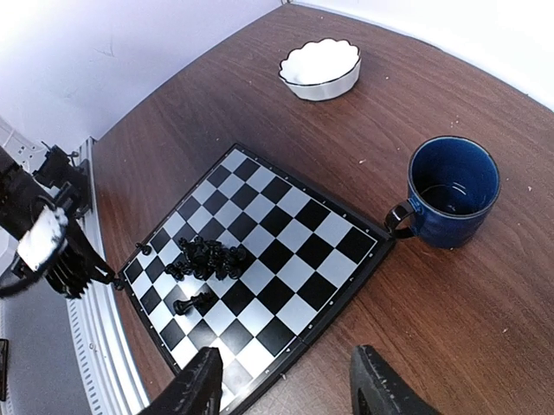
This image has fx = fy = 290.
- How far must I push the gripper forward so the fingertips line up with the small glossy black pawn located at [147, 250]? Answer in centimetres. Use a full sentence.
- In the gripper's forward direction, the gap from the tips to the small glossy black pawn located at [147, 250] measures 27.1 cm.
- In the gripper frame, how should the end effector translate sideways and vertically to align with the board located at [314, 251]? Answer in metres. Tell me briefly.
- Shift 0.033 m to the right and 0.084 m down.
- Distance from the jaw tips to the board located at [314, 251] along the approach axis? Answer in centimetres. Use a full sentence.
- Only counting the approach direction, the board located at [314, 251] is forward of the fingertip plane by 20.6 cm.
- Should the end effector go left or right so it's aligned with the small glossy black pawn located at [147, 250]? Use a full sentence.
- The lateral correction needed for the small glossy black pawn located at [147, 250] is to the left.
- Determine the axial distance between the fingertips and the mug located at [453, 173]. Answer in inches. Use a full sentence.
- The along-axis distance from the fingertips to the mug located at [453, 173] works out to 8.1 in.
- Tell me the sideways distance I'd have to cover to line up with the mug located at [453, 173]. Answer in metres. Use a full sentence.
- Measured left/right from the fingertips, the mug located at [453, 173] sits 0.181 m to the right.
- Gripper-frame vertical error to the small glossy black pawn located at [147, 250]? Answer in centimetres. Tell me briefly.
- Move 13.0 cm down.
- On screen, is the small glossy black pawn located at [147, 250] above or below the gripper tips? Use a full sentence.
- In the photo, the small glossy black pawn located at [147, 250] is above the gripper tips.
